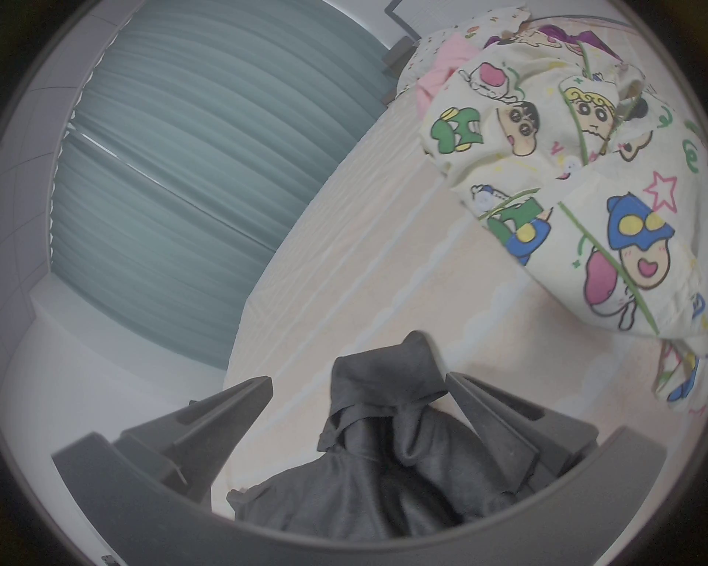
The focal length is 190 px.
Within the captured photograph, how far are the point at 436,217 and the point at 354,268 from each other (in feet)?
0.435

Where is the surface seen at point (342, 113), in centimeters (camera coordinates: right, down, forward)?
(-7.3, -112.8, 100.8)

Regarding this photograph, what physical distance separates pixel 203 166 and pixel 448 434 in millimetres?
1594

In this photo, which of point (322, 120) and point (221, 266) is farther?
point (221, 266)

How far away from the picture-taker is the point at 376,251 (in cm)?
25.3

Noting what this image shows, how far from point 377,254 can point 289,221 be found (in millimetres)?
1245

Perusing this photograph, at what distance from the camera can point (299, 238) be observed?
0.695m

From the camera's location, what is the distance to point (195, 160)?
2.925ft

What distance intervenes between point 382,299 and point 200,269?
5.489ft

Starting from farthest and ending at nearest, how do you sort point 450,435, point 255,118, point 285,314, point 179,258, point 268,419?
point 179,258 → point 255,118 → point 285,314 → point 268,419 → point 450,435

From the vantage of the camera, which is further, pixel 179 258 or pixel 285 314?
pixel 179 258

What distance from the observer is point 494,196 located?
116mm

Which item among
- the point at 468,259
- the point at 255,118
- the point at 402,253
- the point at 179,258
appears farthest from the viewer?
the point at 179,258

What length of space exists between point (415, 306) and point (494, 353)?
7.8 centimetres

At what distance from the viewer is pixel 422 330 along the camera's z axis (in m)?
0.149

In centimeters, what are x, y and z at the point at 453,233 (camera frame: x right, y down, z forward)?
(9.5, -4.7, 16.6)

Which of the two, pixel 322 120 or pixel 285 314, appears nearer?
pixel 285 314

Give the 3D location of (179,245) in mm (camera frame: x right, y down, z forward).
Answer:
(-1336, -295, 1137)

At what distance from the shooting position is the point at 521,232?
9.5cm

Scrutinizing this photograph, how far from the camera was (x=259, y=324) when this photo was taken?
59.2 centimetres

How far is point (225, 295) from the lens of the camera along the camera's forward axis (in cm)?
147.1

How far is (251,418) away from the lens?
6.8 centimetres

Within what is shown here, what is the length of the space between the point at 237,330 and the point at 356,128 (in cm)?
201.5
